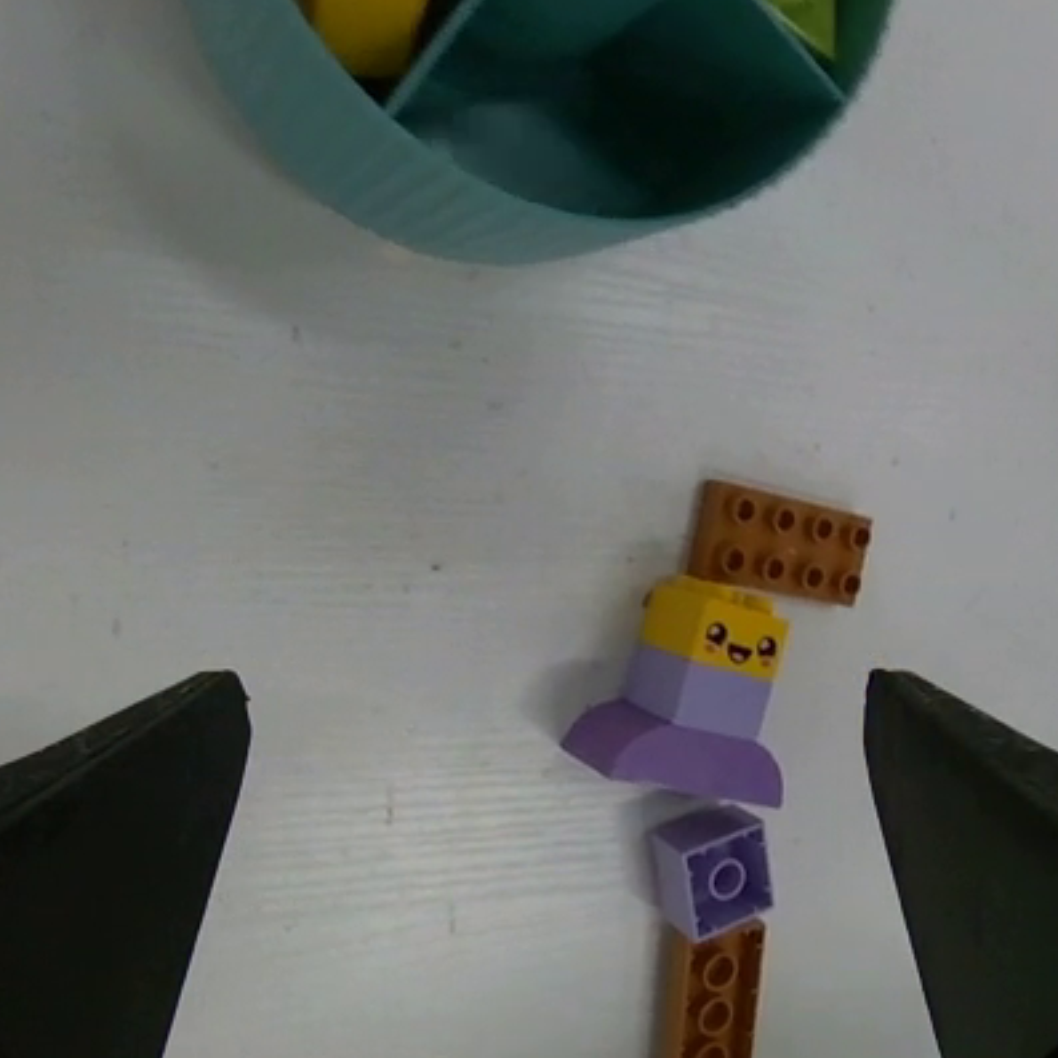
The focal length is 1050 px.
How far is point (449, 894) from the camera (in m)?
0.312
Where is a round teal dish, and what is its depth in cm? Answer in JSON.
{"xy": [571, 131], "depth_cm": 27.5}
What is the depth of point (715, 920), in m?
0.332
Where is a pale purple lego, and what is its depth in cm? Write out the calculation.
Position in the image: (707, 856)
Edges: (656, 880), (764, 866)
Span in the image = √((764 - 656)² + (880 - 866)²) = 109 px
True span ≈ 3.6 cm
Distance = focal length × true span / span in the image = 1050 × 3.6 / 109 = 34.7 cm
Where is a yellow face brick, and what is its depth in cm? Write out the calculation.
Position in the image: (715, 624)
Edges: (646, 606), (785, 643)
Span in the image = √((785 - 646)² + (643 - 606)²) = 144 px
True span ≈ 4.4 cm
Distance = focal length × true span / span in the image = 1050 × 4.4 / 144 = 32.1 cm
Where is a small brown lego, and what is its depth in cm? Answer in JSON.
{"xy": [760, 539], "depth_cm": 33.5}
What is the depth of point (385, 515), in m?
0.289
